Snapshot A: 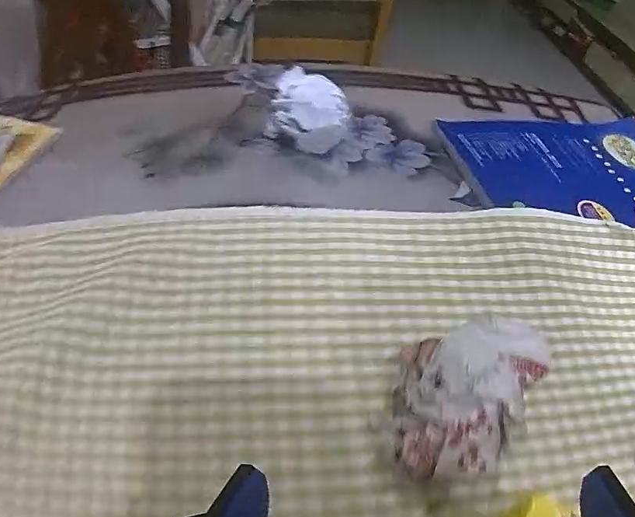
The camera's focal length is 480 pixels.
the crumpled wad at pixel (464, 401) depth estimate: 0.183 meters
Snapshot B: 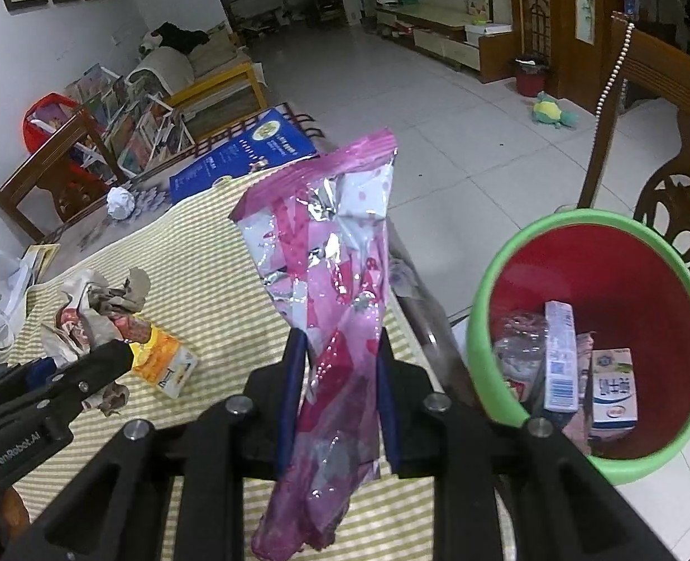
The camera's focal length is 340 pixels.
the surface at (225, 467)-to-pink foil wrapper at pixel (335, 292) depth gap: 0.057 meters
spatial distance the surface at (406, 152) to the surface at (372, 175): 1.743 meters
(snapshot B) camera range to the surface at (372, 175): 0.122 meters
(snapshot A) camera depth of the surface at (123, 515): 0.187 meters
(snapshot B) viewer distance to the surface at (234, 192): 0.488 meters
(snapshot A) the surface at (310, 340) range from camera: 0.256 meters
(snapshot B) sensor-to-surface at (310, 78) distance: 2.694 meters
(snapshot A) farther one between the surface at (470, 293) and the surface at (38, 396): The surface at (470, 293)
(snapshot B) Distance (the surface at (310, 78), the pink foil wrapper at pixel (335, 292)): 3.161 meters
